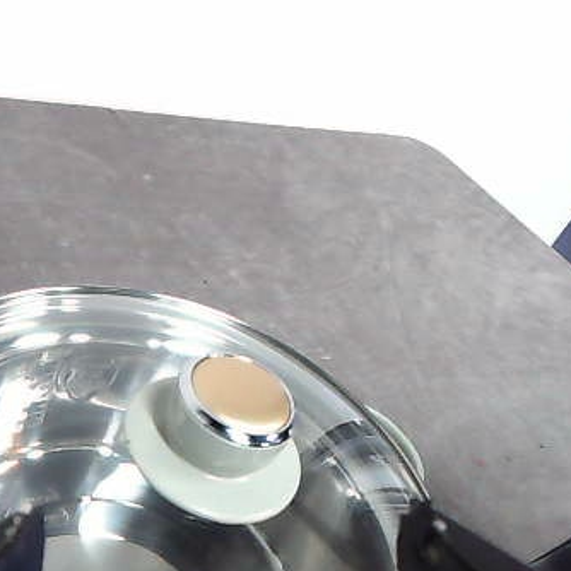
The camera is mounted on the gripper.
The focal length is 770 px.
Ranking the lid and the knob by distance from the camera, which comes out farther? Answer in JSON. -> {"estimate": "lid"}
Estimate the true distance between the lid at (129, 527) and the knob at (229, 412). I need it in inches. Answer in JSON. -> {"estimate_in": 7}
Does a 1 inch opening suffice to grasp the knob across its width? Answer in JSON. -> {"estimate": false}
